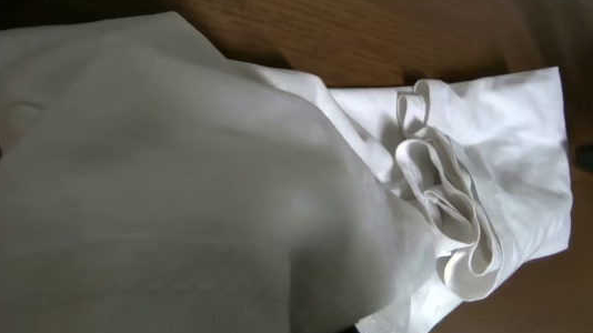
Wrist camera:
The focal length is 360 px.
1. Camera-wise, the surface at (421, 124) or the surface at (538, 66), which is closer?
a: the surface at (421, 124) b: the surface at (538, 66)
a: the surface at (421, 124)
2. Camera-wise, the surface at (585, 47) or the surface at (408, 27), which is closer?
a: the surface at (585, 47) b: the surface at (408, 27)
b: the surface at (408, 27)
3. Camera-wise, the surface at (550, 139) or the surface at (560, 1), which is closer?
a: the surface at (550, 139) b: the surface at (560, 1)
a: the surface at (550, 139)
